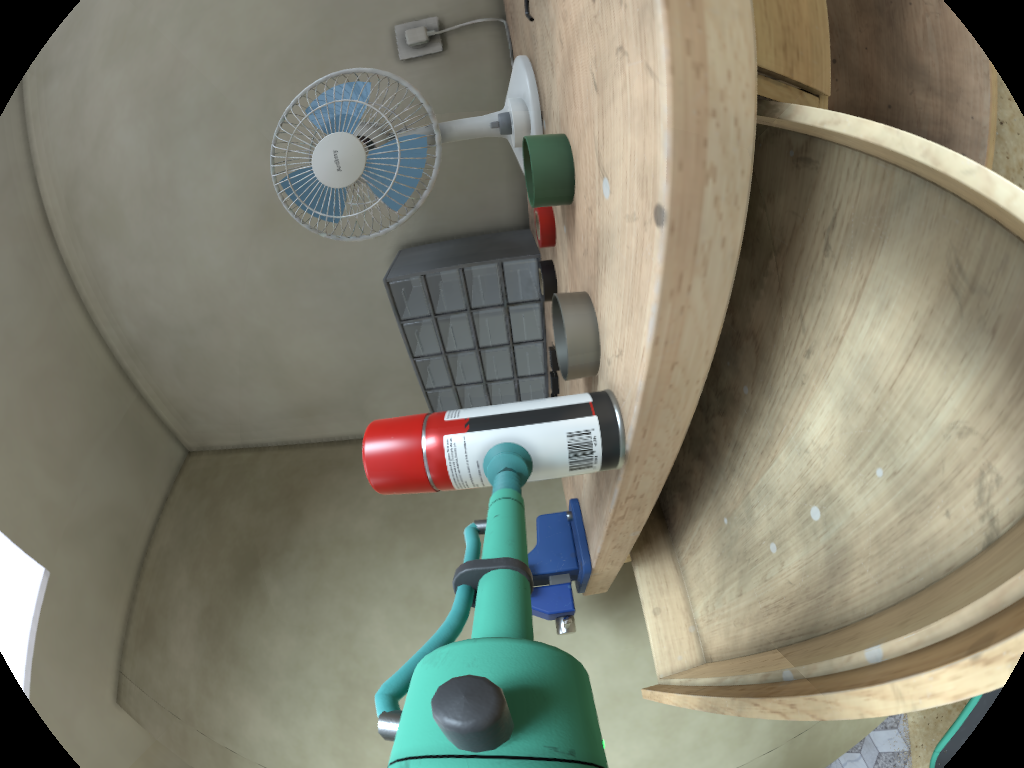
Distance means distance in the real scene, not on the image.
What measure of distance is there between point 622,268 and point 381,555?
0.934 m

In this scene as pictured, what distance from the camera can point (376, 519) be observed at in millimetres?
914

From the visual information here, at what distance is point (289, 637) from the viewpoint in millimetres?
631

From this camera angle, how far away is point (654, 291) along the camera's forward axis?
15.8 cm

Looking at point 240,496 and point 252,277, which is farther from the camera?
point 240,496

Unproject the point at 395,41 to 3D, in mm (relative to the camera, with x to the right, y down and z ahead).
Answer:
(-224, -659, 409)

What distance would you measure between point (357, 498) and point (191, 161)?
3.531 ft

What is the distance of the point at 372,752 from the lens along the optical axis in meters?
0.422

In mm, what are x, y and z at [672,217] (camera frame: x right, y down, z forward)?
(70, -73, 130)

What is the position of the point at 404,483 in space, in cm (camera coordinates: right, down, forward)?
(-8.2, 7.6, 24.9)

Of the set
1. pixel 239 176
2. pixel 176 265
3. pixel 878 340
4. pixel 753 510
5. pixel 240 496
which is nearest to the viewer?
pixel 878 340

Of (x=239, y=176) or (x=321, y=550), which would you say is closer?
(x=239, y=176)

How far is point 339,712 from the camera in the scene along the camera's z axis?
49.3 cm

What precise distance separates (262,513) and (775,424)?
136.1 cm

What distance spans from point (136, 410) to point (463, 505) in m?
1.514

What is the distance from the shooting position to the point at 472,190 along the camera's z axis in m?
0.653

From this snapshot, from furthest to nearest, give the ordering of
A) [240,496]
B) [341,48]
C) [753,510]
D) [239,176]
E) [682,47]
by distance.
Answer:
[240,496] > [239,176] > [341,48] > [753,510] > [682,47]

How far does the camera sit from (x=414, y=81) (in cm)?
47.8

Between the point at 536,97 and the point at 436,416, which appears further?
the point at 536,97

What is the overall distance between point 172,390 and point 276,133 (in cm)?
124.1

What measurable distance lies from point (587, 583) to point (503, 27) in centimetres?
101.2

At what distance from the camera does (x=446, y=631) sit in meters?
0.083

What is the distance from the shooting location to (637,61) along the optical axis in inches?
3.94
